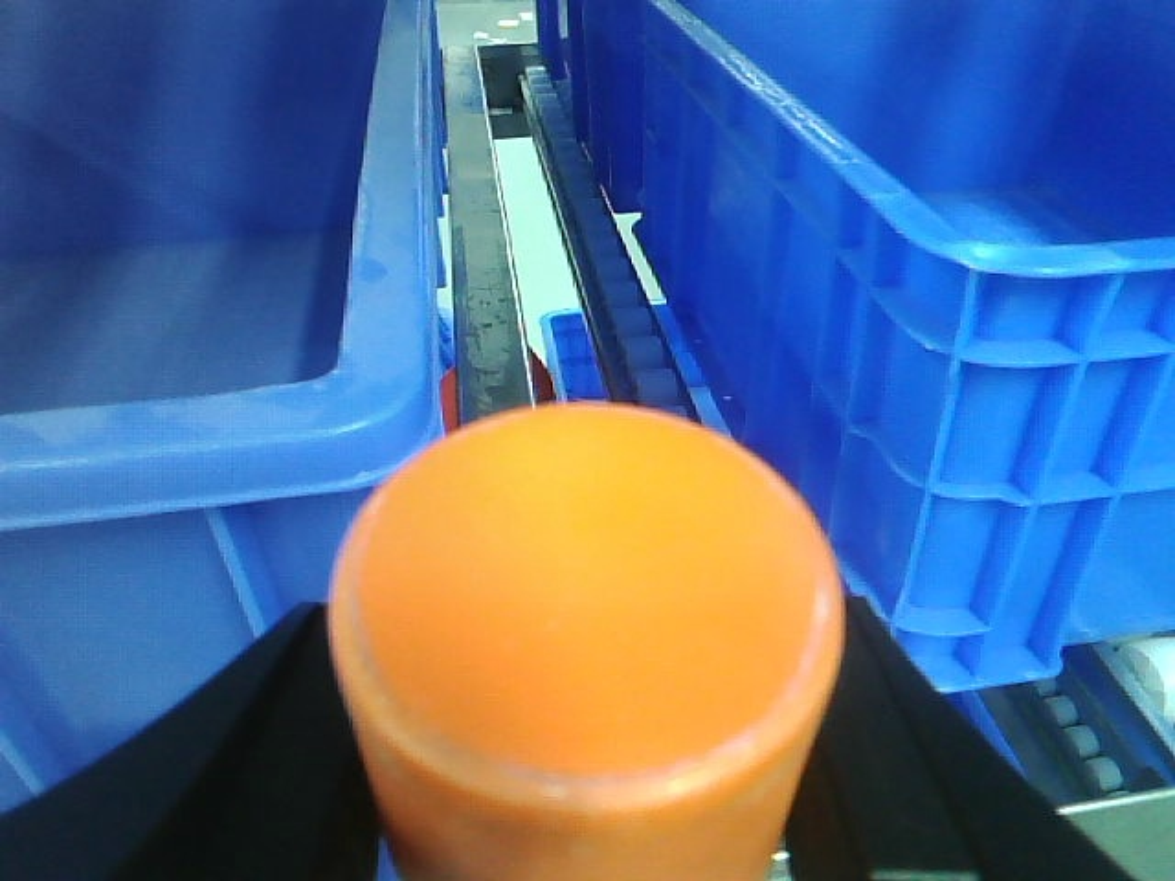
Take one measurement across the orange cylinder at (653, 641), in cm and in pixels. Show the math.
Actual size ≈ 4.5 cm
Opposite edges: (329, 641), (843, 641)
Size in pixels = 843 − 329 = 514 px
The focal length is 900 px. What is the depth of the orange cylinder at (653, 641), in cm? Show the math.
Distance from the camera = focal length × actual size / size in pixels = 900 × 4.5 / 514 = 7.9 cm
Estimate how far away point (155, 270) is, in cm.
54.1
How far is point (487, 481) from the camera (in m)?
0.089
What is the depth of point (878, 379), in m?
0.271
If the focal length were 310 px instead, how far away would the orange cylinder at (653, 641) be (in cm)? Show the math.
Distance from the camera = focal length × actual size / size in pixels = 310 × 4.5 / 514 = 2.7 cm
